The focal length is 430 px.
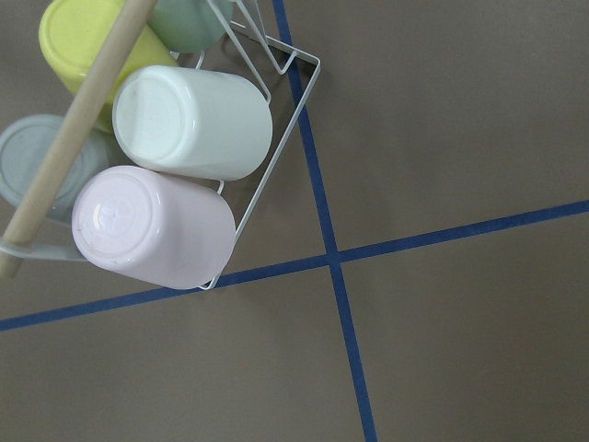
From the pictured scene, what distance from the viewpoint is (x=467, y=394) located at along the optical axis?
358 millimetres

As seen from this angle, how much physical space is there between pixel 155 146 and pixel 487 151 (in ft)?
0.93

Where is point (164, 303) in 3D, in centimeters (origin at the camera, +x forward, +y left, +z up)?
(38.6, 11.8, -7.2)

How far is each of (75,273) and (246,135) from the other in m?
0.23

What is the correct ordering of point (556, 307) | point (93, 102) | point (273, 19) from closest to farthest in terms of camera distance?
1. point (93, 102)
2. point (556, 307)
3. point (273, 19)

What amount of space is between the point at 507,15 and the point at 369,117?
0.15m

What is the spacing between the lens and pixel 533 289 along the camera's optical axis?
36.1 centimetres

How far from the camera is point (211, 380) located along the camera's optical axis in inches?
14.81

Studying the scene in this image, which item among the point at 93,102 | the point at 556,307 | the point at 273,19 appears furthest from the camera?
the point at 273,19

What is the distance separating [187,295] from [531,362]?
300mm

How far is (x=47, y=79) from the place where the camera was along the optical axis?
414mm

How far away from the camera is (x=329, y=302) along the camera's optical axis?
374 millimetres

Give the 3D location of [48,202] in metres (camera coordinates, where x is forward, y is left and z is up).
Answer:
(0.216, 0.124, 0.011)

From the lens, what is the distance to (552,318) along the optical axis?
35.8 centimetres

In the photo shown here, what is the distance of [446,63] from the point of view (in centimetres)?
38.4

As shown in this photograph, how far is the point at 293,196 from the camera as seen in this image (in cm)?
38.5

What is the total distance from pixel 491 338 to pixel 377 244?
12.3 cm

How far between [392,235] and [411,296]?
0.179ft

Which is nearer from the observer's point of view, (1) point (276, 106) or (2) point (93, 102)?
(2) point (93, 102)

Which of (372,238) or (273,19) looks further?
(273,19)

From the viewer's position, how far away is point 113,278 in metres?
0.39

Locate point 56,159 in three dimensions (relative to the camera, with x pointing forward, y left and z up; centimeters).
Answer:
(21.3, 11.9, 3.2)
